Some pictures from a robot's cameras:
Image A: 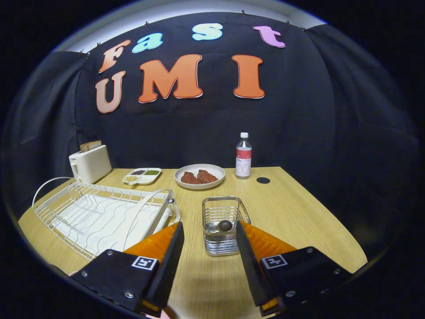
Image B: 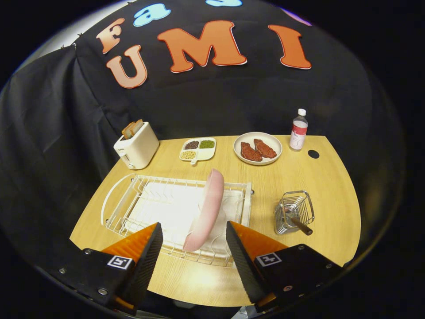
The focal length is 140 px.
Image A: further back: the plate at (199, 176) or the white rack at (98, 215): the plate
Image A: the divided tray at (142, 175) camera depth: 53 cm
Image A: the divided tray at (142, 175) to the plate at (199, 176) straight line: 24 cm
